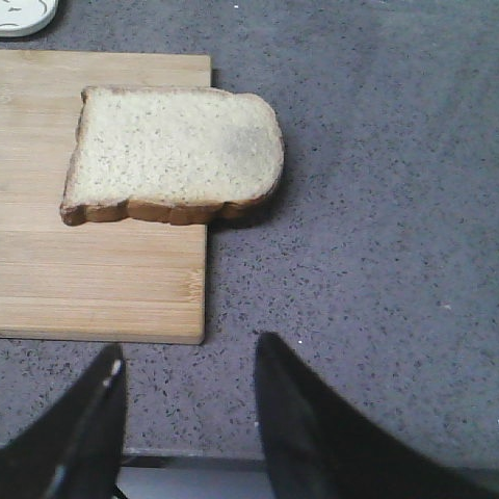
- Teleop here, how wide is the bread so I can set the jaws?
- ~5.4 inches
